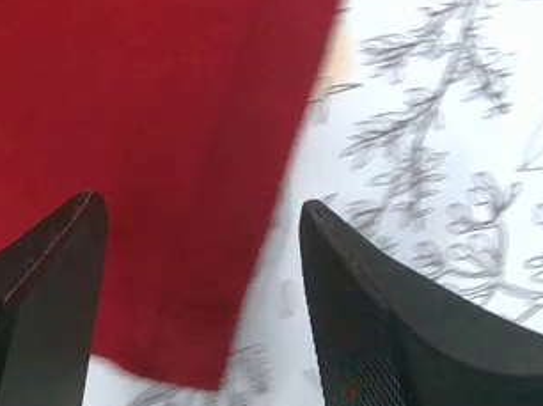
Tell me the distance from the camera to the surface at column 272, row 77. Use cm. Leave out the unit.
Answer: 15.0
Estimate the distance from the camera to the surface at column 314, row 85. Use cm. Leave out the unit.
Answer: 15.1
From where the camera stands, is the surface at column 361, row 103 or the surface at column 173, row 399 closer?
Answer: surface at column 361, row 103
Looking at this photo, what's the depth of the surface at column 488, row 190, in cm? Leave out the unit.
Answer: 16.7
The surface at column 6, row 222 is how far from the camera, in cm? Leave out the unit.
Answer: 16.2
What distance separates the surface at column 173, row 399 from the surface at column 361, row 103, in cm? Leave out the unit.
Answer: 9.6
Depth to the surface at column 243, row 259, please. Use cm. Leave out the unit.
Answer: 17.2
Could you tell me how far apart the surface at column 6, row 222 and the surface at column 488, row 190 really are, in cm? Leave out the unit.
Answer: 11.3
